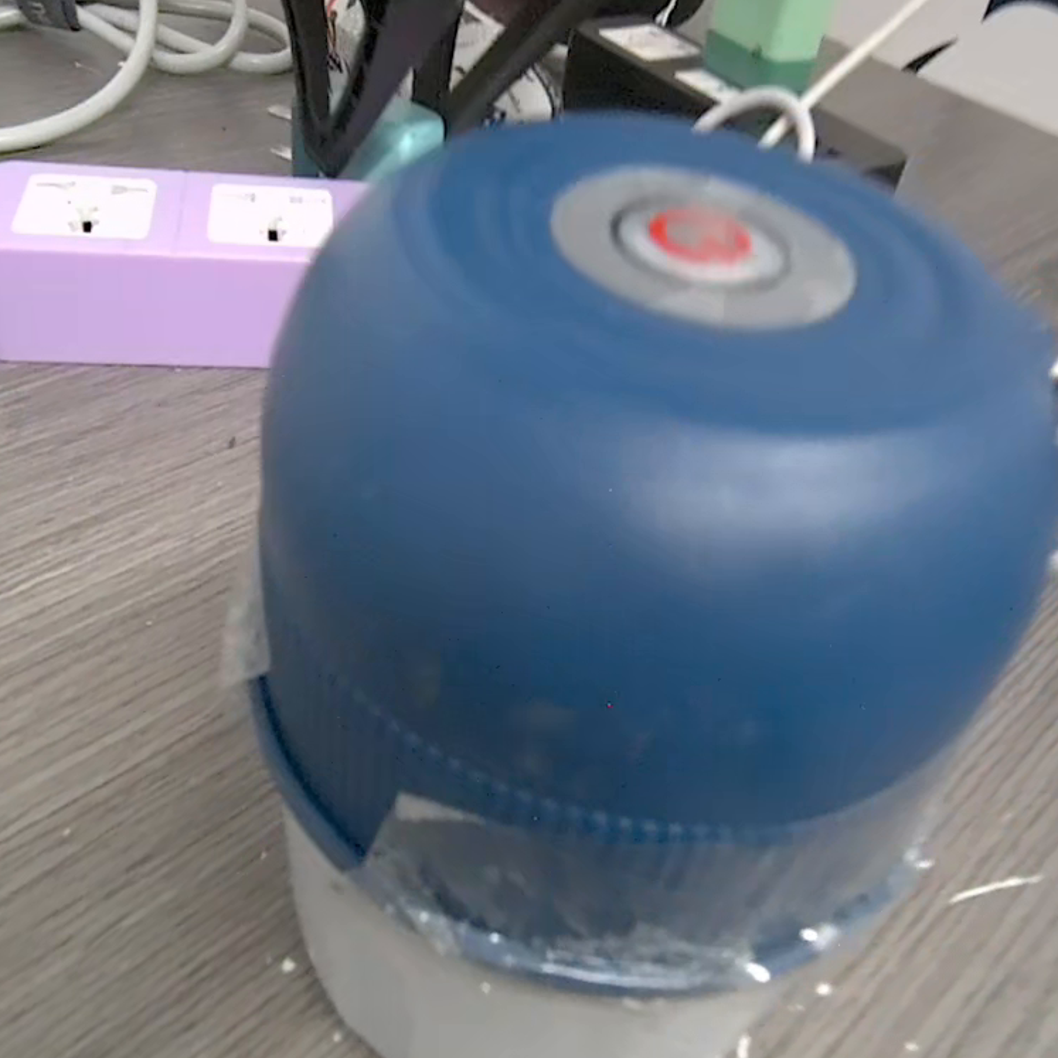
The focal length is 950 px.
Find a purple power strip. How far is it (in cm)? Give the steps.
Location: (123, 268)
Edge pixels: (149, 364), (161, 170)
Size in pixels = √((161 − 149)² + (364 − 170)²) = 194 px
Real size ≈ 5.2 cm
Distance = focal length × real size / size in pixels = 950 × 5.2 / 194 = 25.5 cm
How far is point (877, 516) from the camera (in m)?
0.07
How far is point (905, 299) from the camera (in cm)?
8.7
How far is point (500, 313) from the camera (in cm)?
7.9
